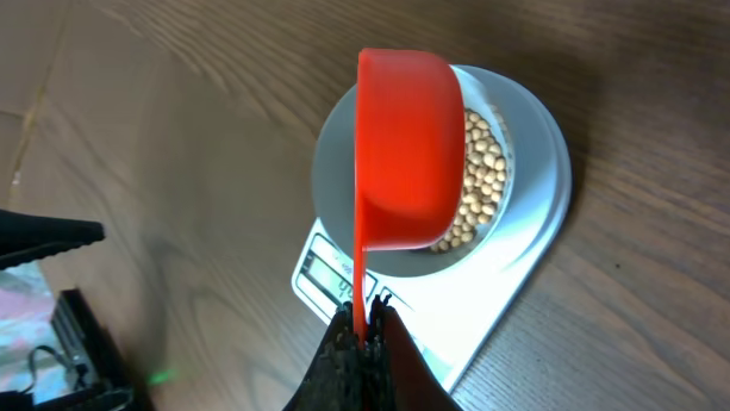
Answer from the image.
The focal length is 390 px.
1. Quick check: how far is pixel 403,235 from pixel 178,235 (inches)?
17 in
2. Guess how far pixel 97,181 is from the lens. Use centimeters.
56 cm
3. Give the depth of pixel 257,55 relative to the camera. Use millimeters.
399 mm
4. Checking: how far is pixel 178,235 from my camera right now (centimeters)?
45 cm
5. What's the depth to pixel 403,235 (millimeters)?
97 mm
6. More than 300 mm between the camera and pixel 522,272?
no
